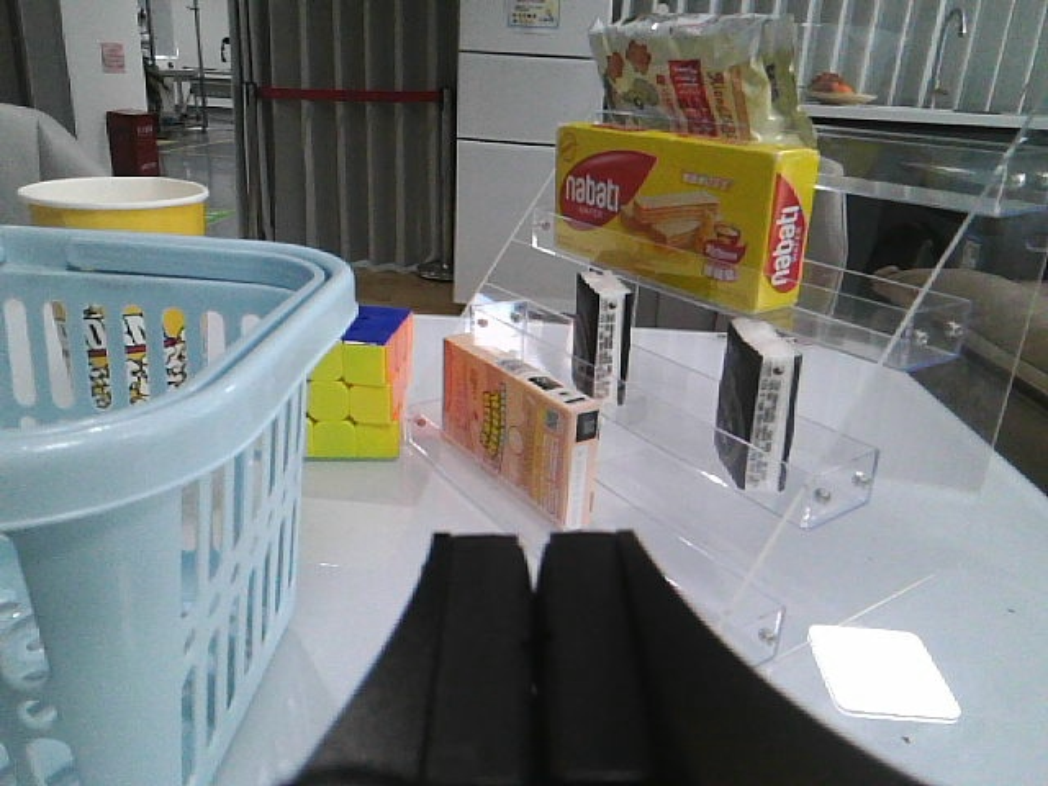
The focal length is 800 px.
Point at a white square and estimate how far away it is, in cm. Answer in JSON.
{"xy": [885, 672], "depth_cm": 40.4}
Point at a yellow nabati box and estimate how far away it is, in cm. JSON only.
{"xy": [688, 203], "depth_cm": 48.7}
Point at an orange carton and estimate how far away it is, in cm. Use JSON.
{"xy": [521, 426], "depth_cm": 51.5}
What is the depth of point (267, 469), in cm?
31.1
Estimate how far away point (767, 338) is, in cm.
40.6
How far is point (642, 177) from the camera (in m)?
0.514
